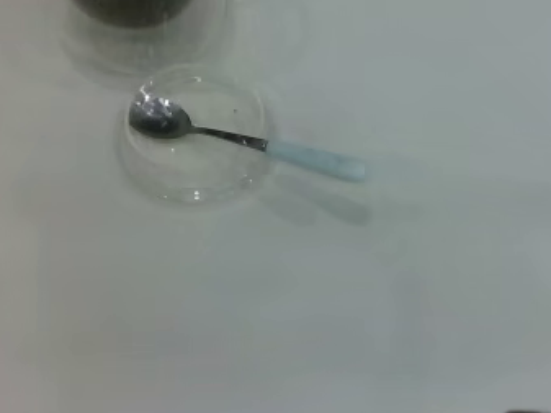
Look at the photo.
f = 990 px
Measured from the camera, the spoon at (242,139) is 55.4 cm away.
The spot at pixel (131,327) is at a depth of 49.9 cm.
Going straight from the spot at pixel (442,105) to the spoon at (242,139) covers 11.6 cm.
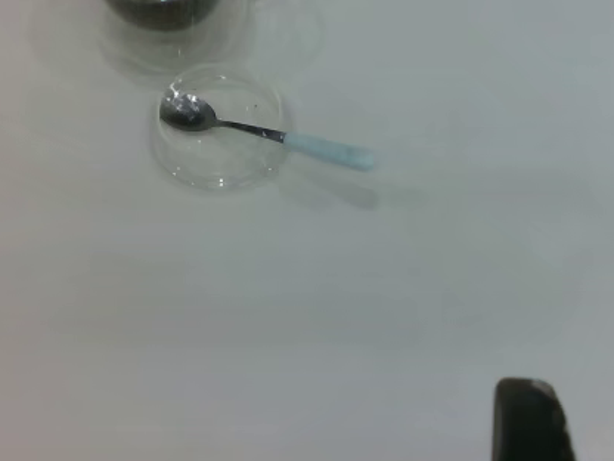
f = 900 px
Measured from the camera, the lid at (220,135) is 55.2 cm away.
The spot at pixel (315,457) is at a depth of 46.0 cm.
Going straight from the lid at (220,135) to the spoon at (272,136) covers 3.2 cm.
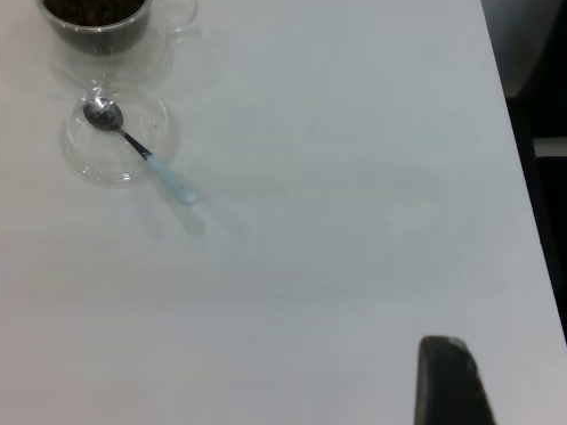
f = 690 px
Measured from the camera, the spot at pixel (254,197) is 52.8 cm away.
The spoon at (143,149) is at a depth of 53.9 cm.
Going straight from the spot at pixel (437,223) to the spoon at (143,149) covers 23.4 cm.
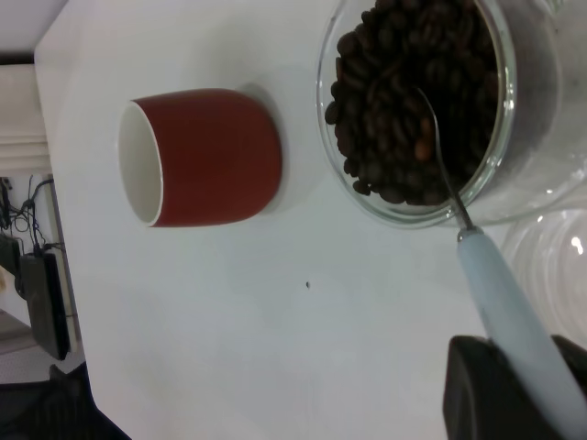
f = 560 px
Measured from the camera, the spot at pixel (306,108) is 35.2 cm away.
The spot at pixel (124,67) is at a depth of 59.1 cm.
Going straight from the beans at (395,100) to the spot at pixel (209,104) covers 18.8 cm.
